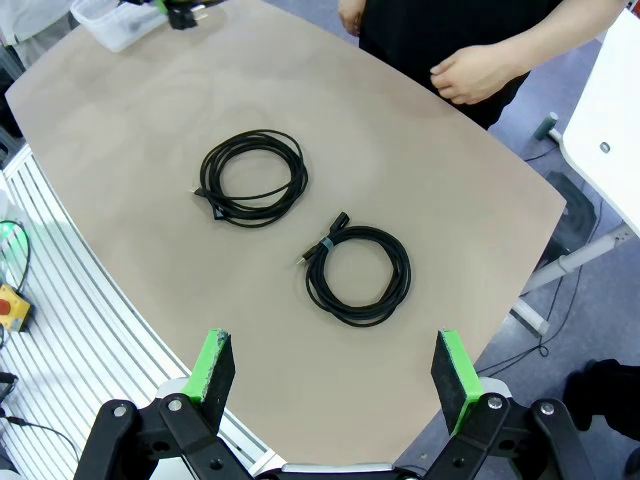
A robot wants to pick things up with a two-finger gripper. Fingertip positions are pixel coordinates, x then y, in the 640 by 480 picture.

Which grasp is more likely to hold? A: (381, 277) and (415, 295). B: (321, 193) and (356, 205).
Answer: A

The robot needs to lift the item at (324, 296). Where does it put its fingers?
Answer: [[296, 250], [333, 264]]

